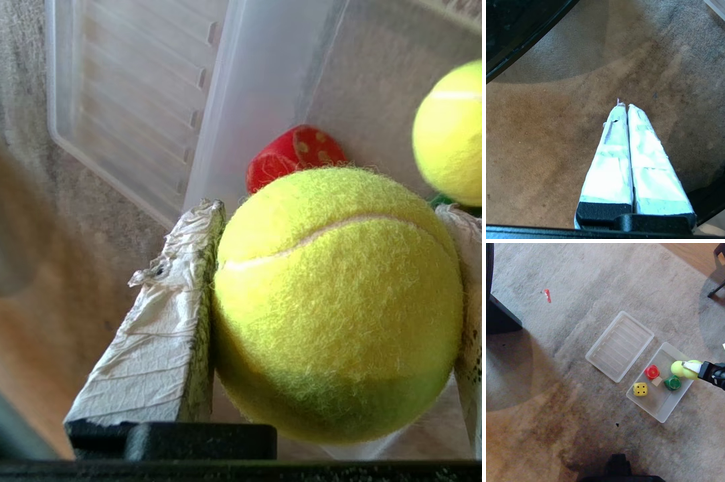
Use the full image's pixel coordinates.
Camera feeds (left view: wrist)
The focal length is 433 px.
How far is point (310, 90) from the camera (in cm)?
28.9
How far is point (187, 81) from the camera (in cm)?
34.5
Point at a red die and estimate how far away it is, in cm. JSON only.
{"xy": [294, 154], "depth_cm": 25.6}
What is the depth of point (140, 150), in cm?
40.8
